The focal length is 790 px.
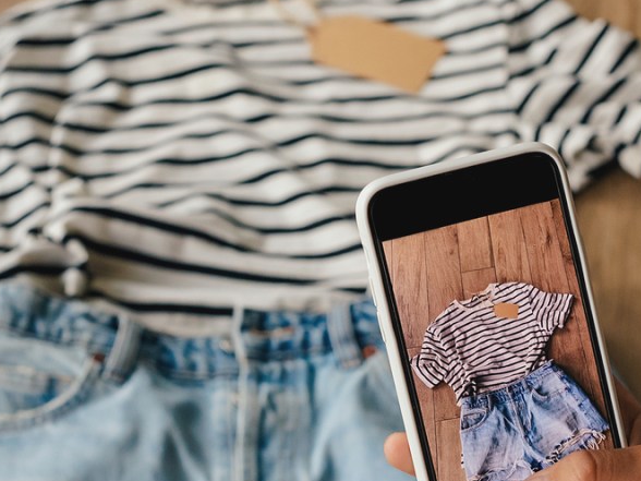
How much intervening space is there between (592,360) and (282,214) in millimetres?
313

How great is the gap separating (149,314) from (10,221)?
0.51 feet

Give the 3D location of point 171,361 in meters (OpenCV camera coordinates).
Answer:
(-0.10, 0.08, 0.55)

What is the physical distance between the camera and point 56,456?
50cm

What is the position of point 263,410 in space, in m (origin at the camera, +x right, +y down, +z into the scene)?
(-0.04, 0.11, 0.52)

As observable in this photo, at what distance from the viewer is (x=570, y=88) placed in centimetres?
65

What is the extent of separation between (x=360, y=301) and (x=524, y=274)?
0.17 meters

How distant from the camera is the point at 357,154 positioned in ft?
2.18

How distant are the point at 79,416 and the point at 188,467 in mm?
78

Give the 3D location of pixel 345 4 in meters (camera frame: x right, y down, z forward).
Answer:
(0.02, -0.22, 0.75)

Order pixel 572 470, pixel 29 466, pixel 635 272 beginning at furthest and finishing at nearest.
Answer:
pixel 635 272 → pixel 29 466 → pixel 572 470

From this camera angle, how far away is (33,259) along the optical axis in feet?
1.89

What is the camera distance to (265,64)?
0.72m

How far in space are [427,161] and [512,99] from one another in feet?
0.30

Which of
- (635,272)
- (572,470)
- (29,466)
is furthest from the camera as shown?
(635,272)

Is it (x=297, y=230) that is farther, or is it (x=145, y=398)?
(x=297, y=230)

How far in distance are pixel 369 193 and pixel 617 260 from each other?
324 mm

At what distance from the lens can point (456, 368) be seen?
384 mm

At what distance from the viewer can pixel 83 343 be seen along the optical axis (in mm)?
536

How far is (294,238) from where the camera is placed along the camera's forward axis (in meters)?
0.63

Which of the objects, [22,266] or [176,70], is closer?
[22,266]

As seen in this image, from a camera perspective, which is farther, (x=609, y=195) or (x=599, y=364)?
(x=609, y=195)

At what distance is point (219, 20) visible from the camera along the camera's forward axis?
2.43 feet
